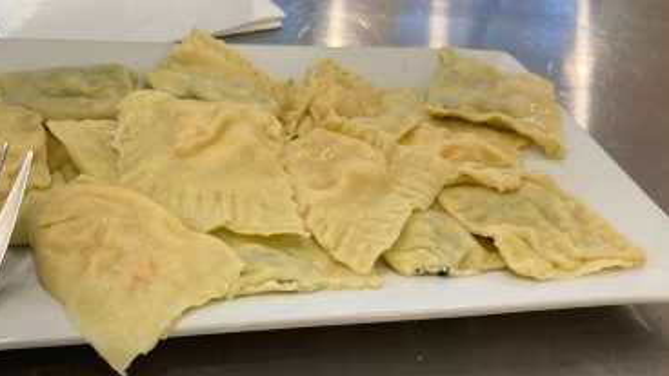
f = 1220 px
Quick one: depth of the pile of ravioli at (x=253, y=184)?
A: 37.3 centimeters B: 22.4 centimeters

A

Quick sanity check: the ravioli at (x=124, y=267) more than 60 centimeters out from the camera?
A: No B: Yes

A

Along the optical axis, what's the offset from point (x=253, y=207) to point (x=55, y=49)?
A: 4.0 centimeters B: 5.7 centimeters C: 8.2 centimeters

C

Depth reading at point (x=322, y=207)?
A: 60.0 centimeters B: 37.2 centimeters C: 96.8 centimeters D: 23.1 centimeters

B

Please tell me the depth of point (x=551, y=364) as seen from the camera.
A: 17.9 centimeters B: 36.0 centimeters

B

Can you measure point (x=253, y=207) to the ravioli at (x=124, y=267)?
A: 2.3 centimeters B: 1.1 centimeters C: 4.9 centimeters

C

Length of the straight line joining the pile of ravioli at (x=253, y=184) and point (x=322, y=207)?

2.2 centimeters.

